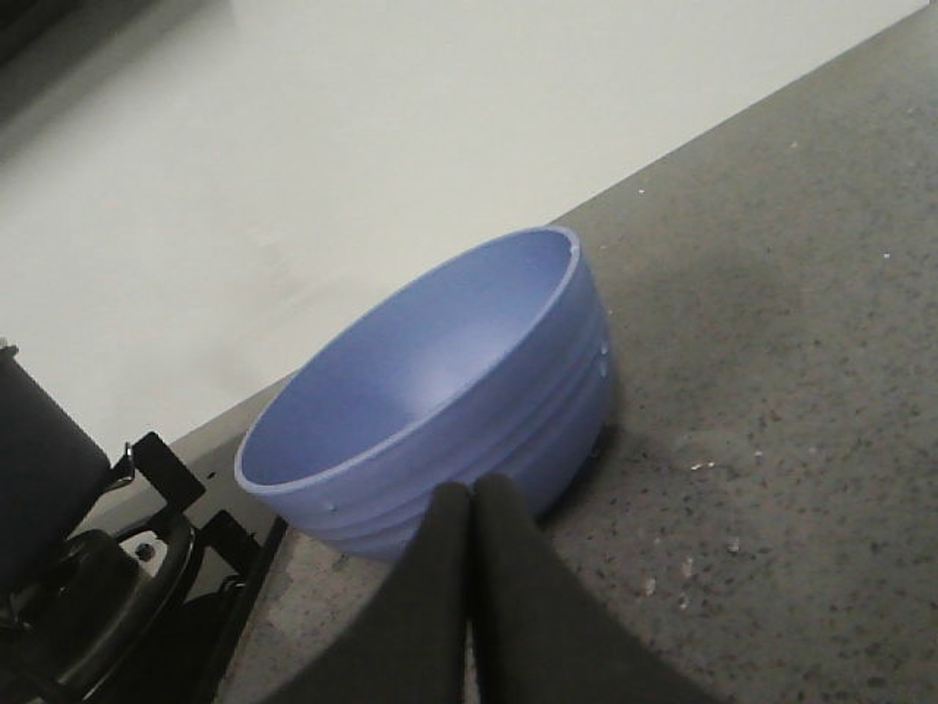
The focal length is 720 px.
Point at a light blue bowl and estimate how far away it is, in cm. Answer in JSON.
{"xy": [441, 374], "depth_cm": 33.1}
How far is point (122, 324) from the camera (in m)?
0.615
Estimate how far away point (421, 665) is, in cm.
6.6
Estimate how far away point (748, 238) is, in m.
0.348
